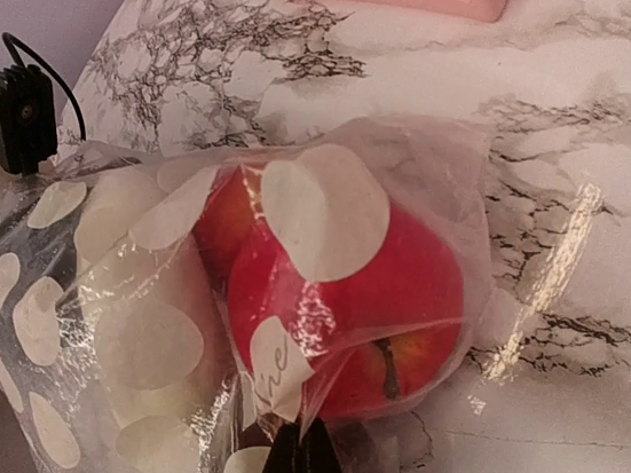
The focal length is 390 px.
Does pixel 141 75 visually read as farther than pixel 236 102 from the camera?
Yes

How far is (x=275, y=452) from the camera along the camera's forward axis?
7.6 centimetres

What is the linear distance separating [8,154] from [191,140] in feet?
0.506

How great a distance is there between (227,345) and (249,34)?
0.272 meters

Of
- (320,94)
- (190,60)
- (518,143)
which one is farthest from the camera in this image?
(190,60)

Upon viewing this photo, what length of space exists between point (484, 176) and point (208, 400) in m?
0.146

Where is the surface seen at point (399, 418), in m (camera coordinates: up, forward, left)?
(-0.081, 0.162, -0.038)

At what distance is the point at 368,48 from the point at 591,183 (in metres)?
0.149

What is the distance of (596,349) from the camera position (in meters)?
0.126

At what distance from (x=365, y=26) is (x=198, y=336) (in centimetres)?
21.4

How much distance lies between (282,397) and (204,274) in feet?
0.132

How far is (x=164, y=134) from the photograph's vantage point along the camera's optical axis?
0.322 meters

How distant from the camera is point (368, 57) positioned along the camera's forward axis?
0.723ft

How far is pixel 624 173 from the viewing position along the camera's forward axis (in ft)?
0.435

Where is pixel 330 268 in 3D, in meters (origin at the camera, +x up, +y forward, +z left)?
(-0.007, 0.086, -0.003)

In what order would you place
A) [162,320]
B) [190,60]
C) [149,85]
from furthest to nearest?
1. [149,85]
2. [190,60]
3. [162,320]

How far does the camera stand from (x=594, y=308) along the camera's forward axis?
13.0 centimetres

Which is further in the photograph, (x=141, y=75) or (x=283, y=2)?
(x=141, y=75)

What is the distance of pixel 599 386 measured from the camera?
0.121 m

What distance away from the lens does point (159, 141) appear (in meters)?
0.321

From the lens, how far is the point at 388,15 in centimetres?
22.0

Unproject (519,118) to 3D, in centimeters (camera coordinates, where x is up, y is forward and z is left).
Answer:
(5.5, 16.4, -9.6)

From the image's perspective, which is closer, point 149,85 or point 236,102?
point 236,102
